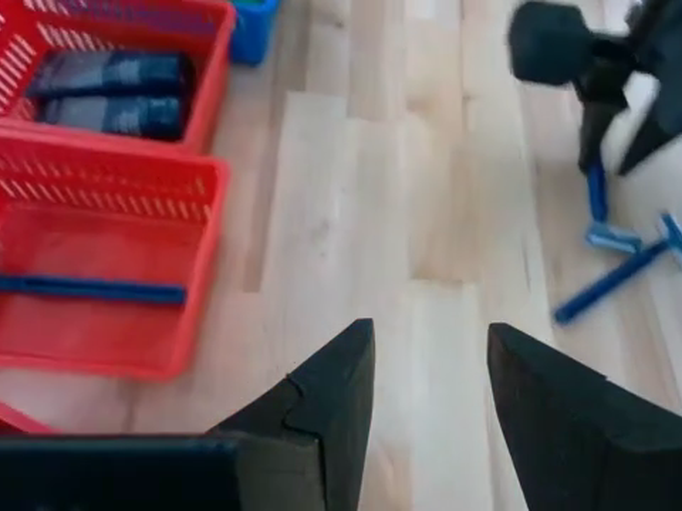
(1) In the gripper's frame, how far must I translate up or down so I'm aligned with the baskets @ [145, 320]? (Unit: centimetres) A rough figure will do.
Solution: 6 down
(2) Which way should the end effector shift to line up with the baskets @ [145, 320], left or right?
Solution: left
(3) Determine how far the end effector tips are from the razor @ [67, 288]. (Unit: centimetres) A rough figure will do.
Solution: 23
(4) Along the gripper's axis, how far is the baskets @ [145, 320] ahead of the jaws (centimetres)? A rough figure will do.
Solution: 13
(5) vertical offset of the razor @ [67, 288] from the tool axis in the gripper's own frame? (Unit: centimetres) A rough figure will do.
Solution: 4 down
